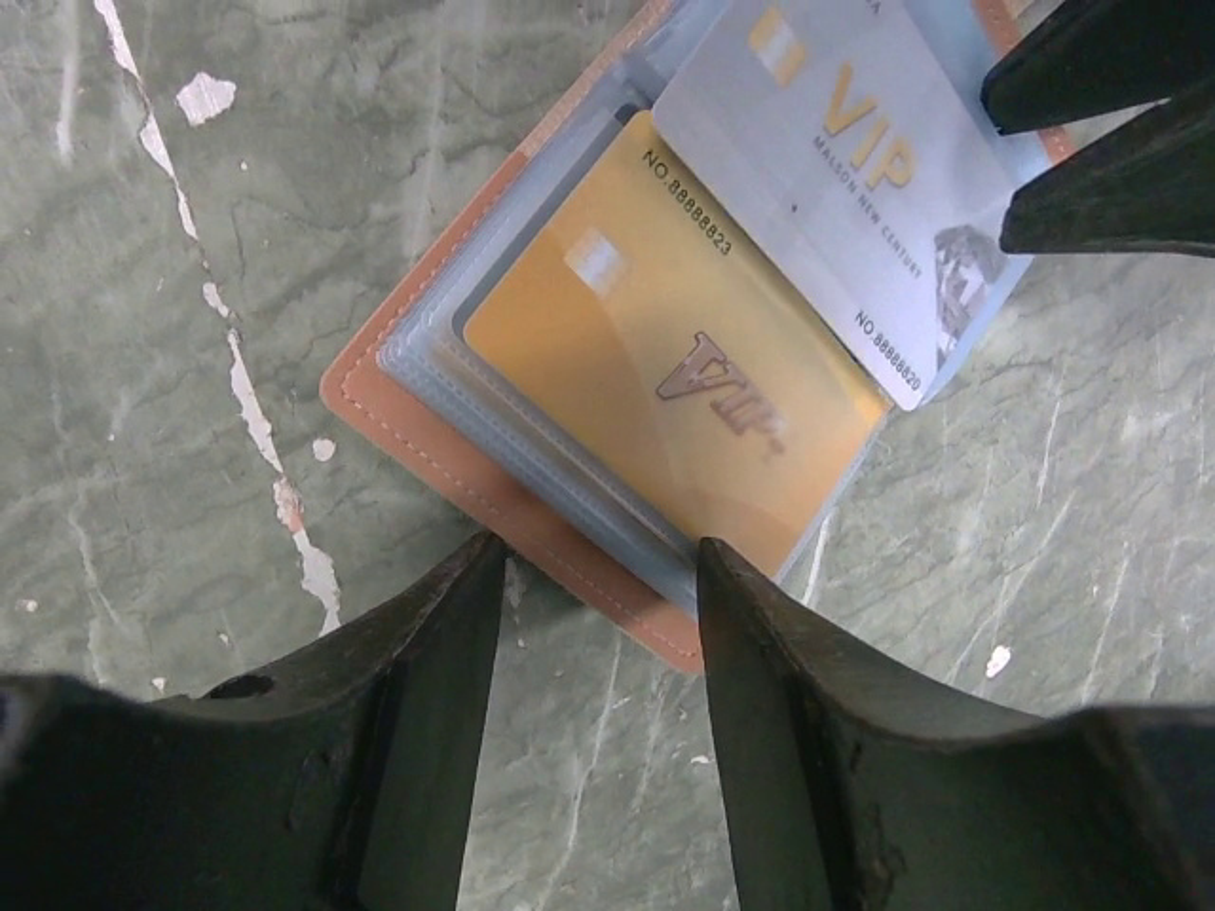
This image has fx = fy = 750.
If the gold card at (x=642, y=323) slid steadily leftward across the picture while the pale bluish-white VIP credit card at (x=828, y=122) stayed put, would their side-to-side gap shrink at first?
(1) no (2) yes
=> 1
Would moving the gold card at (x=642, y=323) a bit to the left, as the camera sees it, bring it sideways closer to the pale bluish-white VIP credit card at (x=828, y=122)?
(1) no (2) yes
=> 1
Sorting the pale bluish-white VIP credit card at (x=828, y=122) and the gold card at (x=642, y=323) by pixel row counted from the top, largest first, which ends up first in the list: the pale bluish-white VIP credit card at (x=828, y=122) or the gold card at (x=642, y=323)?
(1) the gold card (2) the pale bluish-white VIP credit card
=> 1
